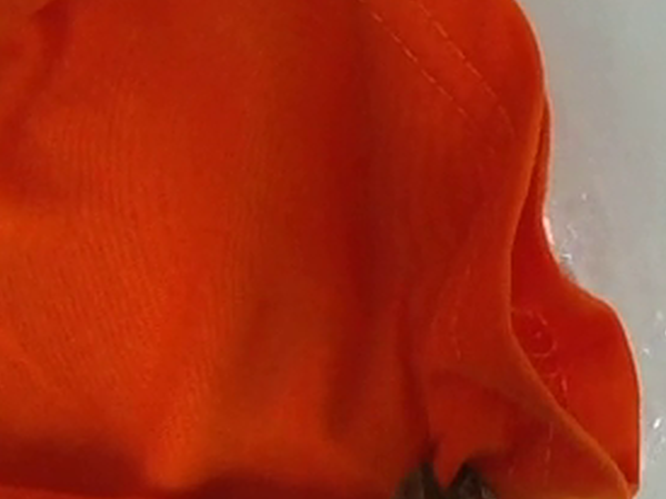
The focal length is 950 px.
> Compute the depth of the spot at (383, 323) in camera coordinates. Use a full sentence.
The spot at (383, 323) is at a depth of 0.151 m.
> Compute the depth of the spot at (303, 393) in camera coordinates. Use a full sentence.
The spot at (303, 393) is at a depth of 0.151 m.
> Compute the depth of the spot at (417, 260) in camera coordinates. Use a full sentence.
The spot at (417, 260) is at a depth of 0.148 m.
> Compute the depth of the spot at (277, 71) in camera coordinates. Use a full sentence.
The spot at (277, 71) is at a depth of 0.145 m.
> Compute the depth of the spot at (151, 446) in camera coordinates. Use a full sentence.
The spot at (151, 446) is at a depth of 0.154 m.
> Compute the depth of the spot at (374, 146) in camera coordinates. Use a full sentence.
The spot at (374, 146) is at a depth of 0.147 m.
